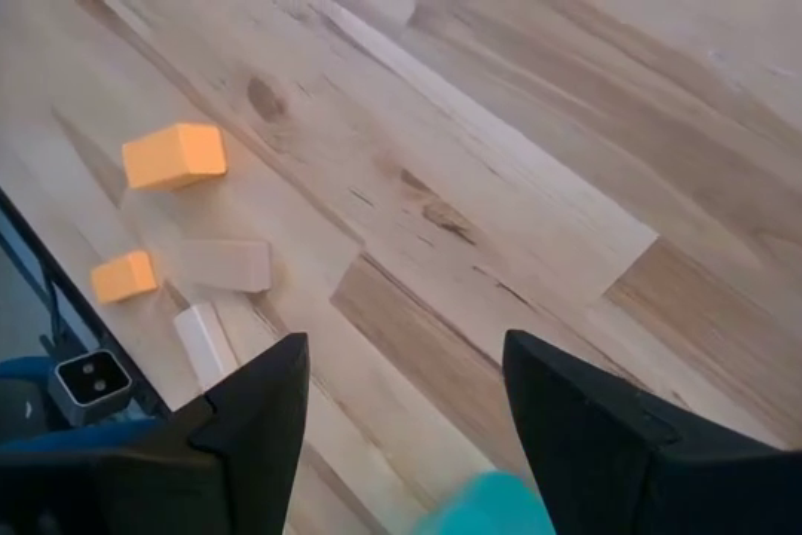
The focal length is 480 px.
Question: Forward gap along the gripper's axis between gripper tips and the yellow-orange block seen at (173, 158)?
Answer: 195 mm more.

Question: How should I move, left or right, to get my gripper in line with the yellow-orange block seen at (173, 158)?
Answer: Confirmed: left.

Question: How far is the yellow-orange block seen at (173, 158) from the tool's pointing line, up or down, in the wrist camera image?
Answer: Approximately 17 mm up.

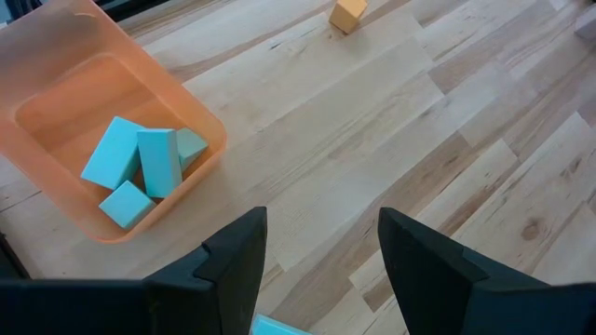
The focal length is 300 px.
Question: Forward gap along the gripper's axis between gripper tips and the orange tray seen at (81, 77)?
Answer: 216 mm more.

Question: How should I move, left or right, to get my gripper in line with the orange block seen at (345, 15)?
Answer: Confirmed: right.

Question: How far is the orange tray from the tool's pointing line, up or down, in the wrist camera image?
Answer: Approximately 41 mm up.

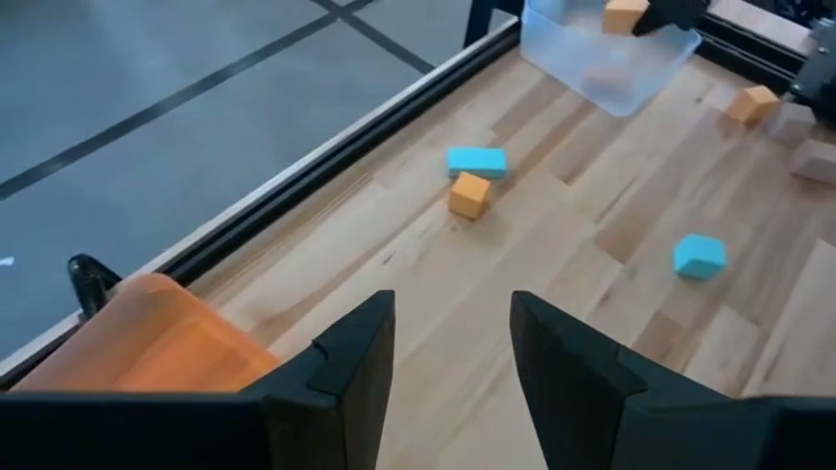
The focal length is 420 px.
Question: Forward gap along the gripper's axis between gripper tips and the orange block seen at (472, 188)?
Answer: 306 mm more.

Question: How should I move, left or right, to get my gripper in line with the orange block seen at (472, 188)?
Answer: Confirmed: right.

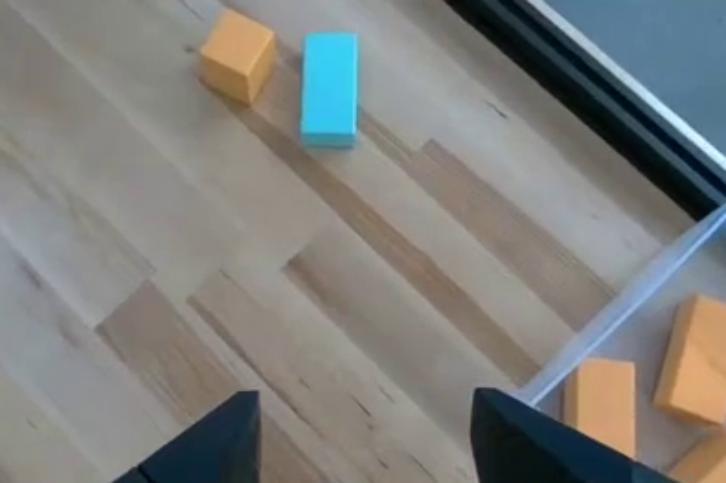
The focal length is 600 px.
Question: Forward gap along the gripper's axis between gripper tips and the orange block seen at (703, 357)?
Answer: 176 mm more.

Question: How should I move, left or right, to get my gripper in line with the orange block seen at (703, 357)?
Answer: Confirmed: right.

